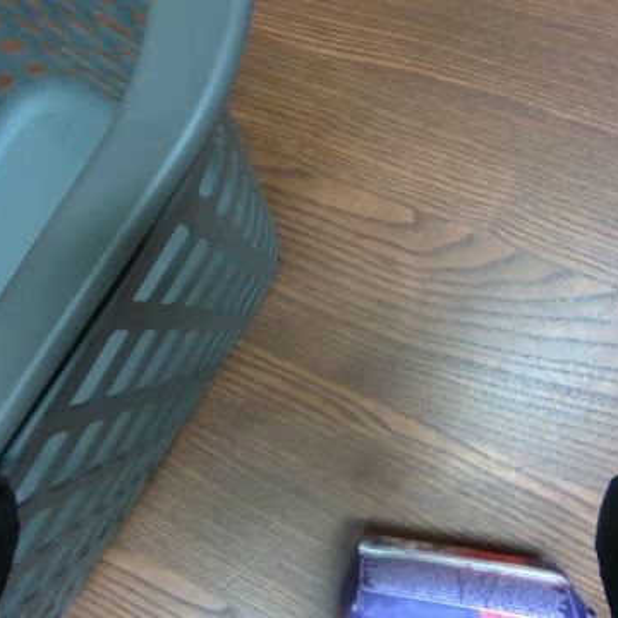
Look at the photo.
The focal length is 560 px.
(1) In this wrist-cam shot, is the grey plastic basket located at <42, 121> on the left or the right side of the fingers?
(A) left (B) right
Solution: A
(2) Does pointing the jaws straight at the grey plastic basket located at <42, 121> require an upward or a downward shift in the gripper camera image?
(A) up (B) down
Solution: A
